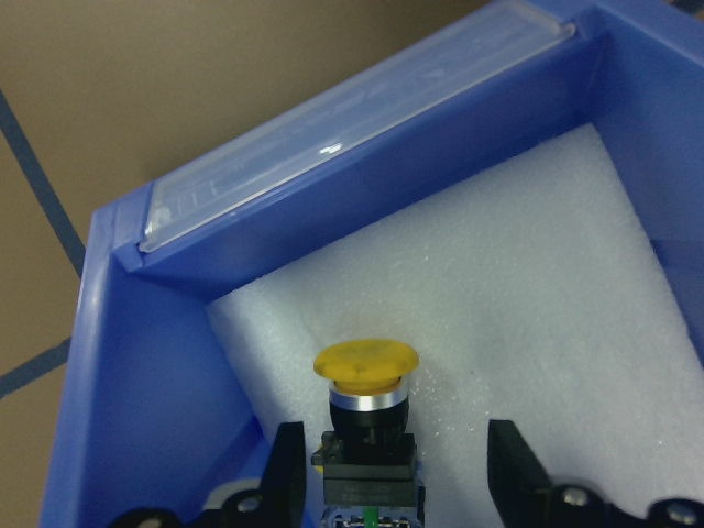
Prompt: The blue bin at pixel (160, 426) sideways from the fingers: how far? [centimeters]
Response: About 7.7 cm to the left, I think.

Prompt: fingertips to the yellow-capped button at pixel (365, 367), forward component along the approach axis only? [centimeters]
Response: 2.3 cm or so.

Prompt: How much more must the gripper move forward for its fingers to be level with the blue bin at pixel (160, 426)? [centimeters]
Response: Something like 1.0 cm.

